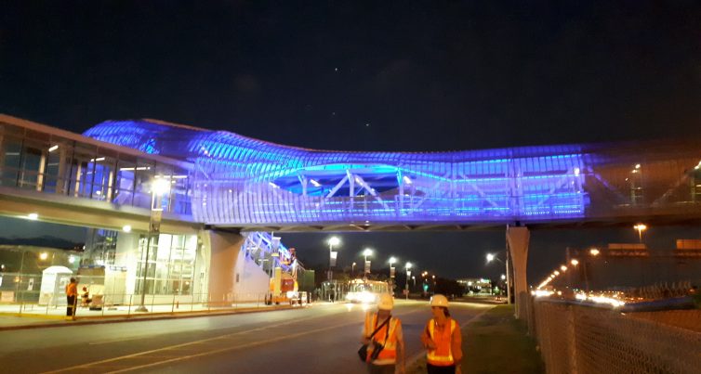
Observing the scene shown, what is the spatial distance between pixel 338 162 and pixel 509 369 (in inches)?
1337

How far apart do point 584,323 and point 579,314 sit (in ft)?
0.67

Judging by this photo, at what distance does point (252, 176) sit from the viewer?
45.5 metres

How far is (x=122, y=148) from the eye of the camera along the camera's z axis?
37656 millimetres

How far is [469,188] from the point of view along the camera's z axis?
135 ft

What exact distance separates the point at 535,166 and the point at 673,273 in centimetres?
2358

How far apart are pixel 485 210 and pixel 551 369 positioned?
32716 mm

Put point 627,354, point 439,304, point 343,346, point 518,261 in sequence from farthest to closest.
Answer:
point 518,261 → point 343,346 → point 439,304 → point 627,354

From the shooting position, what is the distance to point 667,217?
125 ft

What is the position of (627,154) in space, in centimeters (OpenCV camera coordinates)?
(1945, -229, 3875)

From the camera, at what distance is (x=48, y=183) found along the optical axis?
1352 inches

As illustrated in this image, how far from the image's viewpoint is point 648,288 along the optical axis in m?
41.4

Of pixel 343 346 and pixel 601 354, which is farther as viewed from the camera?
pixel 343 346

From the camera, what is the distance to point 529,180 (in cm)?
4019

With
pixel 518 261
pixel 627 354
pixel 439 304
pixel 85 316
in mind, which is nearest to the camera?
pixel 627 354

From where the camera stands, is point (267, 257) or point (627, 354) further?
point (267, 257)

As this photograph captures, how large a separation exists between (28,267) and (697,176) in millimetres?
68547

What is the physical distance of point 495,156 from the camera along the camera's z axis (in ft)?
137

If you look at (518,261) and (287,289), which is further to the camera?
(287,289)

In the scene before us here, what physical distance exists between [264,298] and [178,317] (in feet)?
68.0

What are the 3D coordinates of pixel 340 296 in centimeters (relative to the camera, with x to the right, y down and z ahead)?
(-125, 1400, 7031)

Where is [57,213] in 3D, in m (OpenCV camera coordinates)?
(-18.00, 1.65, 33.81)

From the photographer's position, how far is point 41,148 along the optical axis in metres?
33.5
